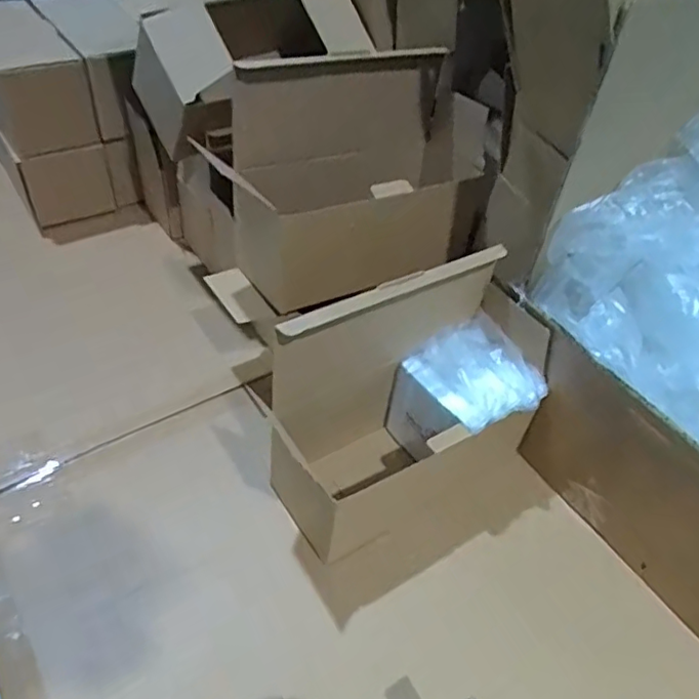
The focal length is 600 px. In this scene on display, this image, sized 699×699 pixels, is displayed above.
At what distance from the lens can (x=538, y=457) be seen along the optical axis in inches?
21.70

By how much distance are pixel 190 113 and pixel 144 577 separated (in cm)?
39.8

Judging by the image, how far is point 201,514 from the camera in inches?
19.96

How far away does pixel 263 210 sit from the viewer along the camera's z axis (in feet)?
1.57

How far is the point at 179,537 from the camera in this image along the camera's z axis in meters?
0.49

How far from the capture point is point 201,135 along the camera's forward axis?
59.2cm

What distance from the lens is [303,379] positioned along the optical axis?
0.46m

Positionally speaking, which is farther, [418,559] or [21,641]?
[418,559]

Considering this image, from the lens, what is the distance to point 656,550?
1.563ft

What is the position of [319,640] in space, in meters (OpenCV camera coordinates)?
(-0.022, 0.211, 0.438)

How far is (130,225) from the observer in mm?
795

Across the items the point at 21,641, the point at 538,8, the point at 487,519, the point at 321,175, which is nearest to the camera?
the point at 21,641

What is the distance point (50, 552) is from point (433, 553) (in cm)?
30.5

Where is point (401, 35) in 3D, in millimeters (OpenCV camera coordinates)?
(52, -318, 611)

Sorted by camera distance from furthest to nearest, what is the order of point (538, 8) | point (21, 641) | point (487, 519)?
1. point (487, 519)
2. point (538, 8)
3. point (21, 641)

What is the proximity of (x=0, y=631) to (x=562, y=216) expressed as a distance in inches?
19.70

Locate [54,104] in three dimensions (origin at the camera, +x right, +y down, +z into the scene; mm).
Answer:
(-345, -288, 706)

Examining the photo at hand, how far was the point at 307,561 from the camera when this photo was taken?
1.596 ft

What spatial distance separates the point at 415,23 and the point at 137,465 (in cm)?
48.8

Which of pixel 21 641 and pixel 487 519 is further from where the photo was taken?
pixel 487 519

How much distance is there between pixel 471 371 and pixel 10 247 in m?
0.58

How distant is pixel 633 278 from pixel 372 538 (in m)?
0.30

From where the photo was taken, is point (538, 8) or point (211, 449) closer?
point (538, 8)
